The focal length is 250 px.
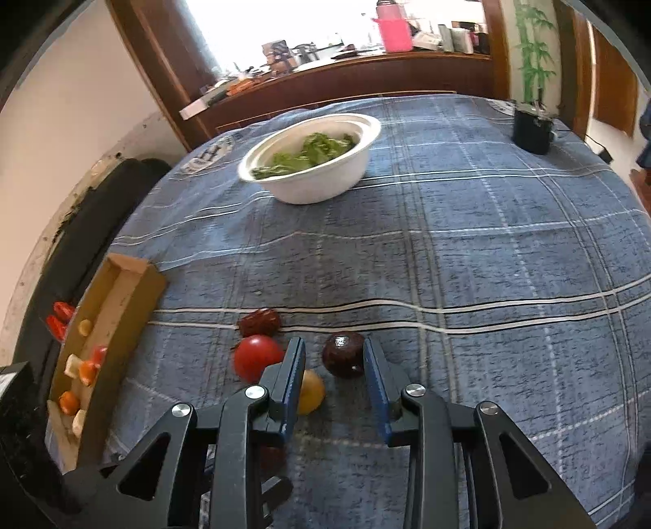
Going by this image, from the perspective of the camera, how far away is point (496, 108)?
27.1 centimetres

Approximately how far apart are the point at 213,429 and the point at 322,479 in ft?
0.270

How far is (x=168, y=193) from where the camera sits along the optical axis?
0.402 m

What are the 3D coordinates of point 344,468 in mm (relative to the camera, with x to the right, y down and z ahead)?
(7, 102, 108)

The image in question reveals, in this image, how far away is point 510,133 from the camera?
23.5cm

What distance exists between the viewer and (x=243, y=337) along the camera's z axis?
17.6 centimetres

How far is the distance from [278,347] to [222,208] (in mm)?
231

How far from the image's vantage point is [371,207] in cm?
21.8

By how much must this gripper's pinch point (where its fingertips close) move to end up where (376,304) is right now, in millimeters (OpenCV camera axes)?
(28, -21, 30)

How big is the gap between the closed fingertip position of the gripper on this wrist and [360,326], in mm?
31

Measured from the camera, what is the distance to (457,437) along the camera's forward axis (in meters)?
0.062

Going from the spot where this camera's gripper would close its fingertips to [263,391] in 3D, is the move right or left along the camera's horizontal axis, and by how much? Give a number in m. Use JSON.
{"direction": "left", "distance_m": 0.025}

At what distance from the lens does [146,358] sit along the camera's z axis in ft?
0.635

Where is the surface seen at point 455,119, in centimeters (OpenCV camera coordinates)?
(18.2, -23.7, 28.0)

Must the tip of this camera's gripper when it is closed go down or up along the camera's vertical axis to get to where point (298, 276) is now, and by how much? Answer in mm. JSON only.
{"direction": "up", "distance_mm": 39}

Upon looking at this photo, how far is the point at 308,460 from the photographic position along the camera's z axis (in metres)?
0.115

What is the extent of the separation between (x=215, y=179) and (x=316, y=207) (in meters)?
0.251

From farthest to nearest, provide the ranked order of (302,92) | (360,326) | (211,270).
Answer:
(302,92) > (211,270) > (360,326)

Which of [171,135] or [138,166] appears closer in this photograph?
[138,166]

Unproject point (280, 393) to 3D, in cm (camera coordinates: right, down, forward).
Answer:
(-1.8, 4.0, 8.2)

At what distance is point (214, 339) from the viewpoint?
0.598 feet

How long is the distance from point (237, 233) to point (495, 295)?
24.2 cm

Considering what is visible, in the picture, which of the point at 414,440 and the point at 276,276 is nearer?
the point at 414,440

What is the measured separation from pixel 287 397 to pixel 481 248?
0.535 feet

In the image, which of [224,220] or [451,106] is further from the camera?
[451,106]

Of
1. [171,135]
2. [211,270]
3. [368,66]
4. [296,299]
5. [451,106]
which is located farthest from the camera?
[171,135]

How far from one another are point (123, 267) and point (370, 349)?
0.411 metres
